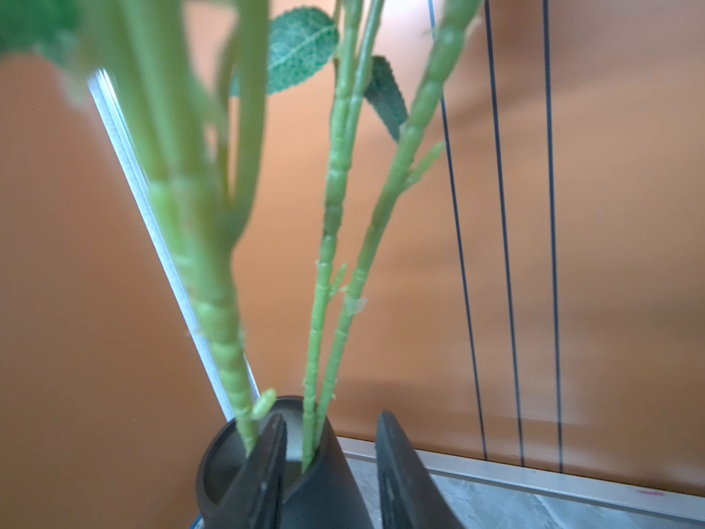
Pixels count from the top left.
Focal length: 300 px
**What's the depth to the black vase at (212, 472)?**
~5.9 in

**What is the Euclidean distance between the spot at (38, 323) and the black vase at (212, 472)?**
~9.8 in

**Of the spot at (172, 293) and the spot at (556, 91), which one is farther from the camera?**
the spot at (172, 293)

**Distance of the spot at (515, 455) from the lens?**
~13.9 in

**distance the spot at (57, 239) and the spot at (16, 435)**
~6.5 in

